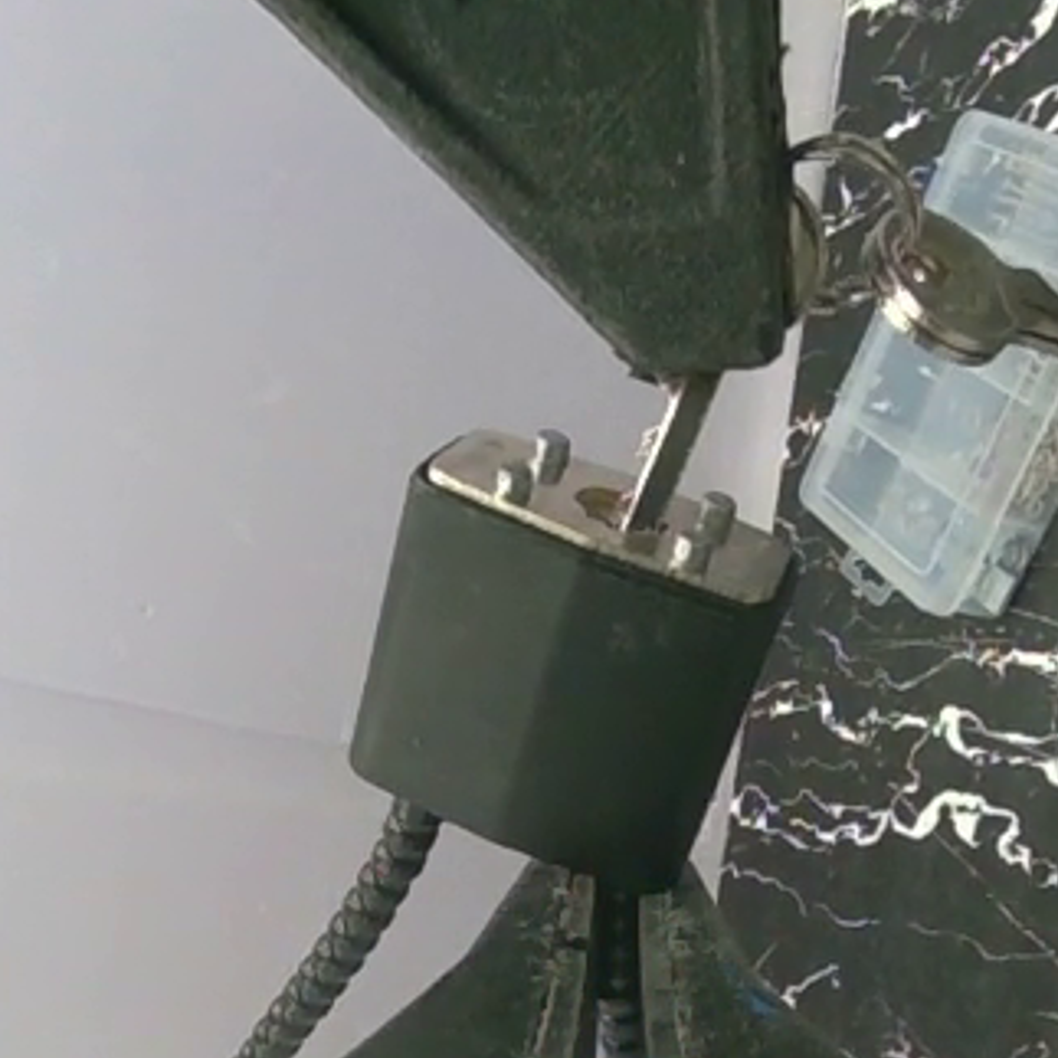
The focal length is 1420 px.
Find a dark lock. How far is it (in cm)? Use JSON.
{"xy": [574, 630], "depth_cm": 11.9}
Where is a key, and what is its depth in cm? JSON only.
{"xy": [967, 302], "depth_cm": 12.7}
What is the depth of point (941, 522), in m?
0.632
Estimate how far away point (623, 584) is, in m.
0.118
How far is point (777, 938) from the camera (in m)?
0.767
